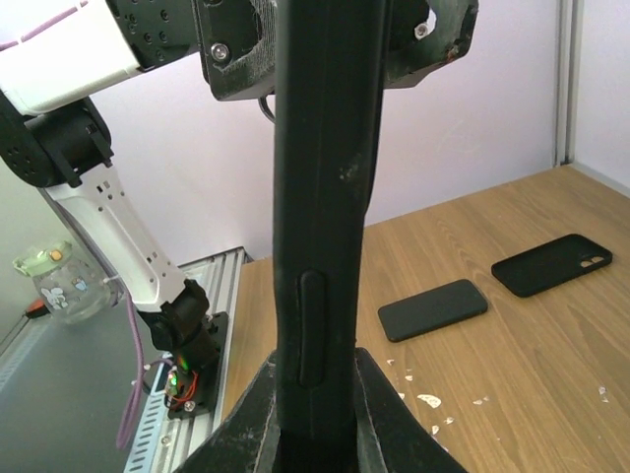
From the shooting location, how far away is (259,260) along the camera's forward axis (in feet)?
2.704

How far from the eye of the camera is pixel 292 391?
0.064 metres

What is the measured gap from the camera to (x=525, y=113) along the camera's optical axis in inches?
30.43

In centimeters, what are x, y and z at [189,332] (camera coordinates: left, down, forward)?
(17.8, 13.3, 53.9)

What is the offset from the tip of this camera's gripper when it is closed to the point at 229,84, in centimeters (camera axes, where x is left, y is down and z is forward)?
(3.5, -9.4, 5.6)

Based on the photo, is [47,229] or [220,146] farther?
[47,229]

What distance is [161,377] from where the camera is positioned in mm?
617

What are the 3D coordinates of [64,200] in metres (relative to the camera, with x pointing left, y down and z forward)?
(0.282, -0.042, 0.427)

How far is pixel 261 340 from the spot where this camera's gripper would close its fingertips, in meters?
0.549

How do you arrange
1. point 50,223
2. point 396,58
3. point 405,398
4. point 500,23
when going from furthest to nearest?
point 50,223 > point 500,23 > point 405,398 > point 396,58

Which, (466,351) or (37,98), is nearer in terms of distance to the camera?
(37,98)

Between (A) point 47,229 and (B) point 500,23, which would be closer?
(B) point 500,23

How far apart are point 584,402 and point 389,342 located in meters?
0.228

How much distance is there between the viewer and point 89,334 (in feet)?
2.561

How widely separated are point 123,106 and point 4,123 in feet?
1.215

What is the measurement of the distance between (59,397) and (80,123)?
19.50 inches

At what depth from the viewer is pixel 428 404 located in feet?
1.466

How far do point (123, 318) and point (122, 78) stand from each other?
622mm

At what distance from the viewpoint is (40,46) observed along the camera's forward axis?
319mm

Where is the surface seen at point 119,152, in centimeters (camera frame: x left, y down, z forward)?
(38.5, -16.8, 74.8)

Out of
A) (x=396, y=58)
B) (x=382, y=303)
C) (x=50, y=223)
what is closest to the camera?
(x=396, y=58)

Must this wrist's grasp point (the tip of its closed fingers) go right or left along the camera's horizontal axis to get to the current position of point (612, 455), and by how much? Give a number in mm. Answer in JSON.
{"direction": "right", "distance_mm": 274}

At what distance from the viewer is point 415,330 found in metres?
0.531

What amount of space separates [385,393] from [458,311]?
19.93 inches

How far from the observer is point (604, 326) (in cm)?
45.9

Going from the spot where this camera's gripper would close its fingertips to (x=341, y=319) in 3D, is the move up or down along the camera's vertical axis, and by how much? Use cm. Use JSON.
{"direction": "up", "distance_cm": 2.0}

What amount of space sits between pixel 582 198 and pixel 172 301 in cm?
69.4
